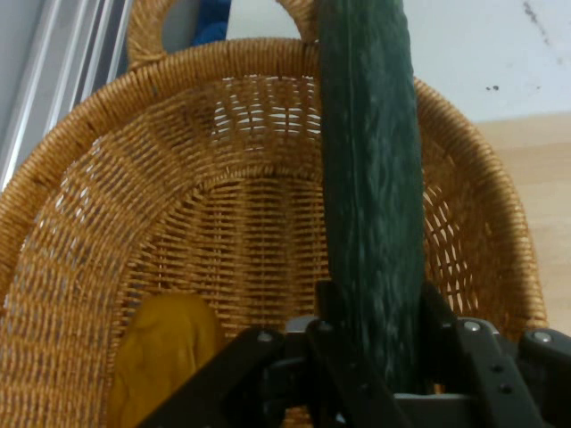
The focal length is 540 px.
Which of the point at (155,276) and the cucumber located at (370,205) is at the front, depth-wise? The cucumber located at (370,205).
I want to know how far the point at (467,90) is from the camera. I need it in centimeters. 34 centimeters.
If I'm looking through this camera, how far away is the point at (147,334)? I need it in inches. 10 inches.
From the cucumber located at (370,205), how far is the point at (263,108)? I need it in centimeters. 17 centimeters.
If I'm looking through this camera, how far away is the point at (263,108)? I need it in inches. 12 inches.
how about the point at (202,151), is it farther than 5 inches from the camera Yes.
